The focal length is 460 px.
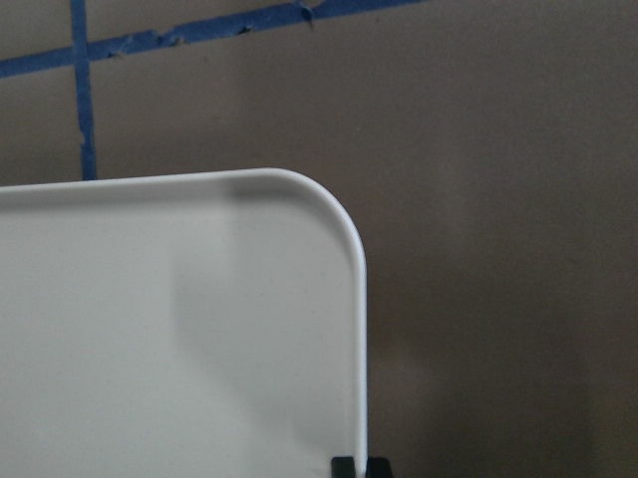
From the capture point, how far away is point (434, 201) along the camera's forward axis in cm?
19.5

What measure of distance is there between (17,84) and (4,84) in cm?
1.1

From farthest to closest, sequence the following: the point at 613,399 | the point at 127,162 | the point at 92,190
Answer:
the point at 127,162
the point at 92,190
the point at 613,399

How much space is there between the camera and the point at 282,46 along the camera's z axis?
0.212 m

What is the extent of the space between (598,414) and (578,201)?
84 mm

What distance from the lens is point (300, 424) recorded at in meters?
0.184

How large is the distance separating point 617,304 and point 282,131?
156mm

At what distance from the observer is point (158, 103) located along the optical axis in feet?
0.773

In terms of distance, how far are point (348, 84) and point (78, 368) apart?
17.5cm

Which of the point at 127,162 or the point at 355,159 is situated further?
the point at 127,162

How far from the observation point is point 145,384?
0.198 meters

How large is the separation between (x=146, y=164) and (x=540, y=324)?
0.201 m

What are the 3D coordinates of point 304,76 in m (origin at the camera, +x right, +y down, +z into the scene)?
(-0.007, -0.074, 0.210)

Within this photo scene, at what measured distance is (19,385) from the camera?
213mm

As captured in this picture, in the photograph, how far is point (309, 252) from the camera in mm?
184

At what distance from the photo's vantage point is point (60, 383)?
8.19 inches

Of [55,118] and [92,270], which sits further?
[55,118]

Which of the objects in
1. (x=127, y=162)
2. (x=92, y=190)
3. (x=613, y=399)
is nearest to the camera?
(x=613, y=399)

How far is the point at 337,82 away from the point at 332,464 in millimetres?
155

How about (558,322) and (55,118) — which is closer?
(558,322)

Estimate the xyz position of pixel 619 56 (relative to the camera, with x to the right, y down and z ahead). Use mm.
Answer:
(111, -67, 170)

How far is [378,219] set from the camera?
20.3 centimetres

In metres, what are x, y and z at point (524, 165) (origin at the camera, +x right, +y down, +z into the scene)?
(0.081, -0.029, 0.183)
